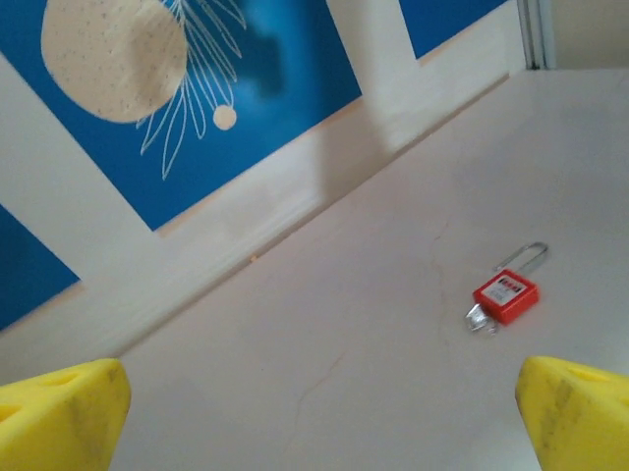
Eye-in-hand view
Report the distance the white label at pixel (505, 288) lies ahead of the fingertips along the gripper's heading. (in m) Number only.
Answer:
0.240
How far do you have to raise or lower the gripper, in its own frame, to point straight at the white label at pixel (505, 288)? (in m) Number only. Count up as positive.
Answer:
-0.133
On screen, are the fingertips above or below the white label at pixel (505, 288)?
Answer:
below
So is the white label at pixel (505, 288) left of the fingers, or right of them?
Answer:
right
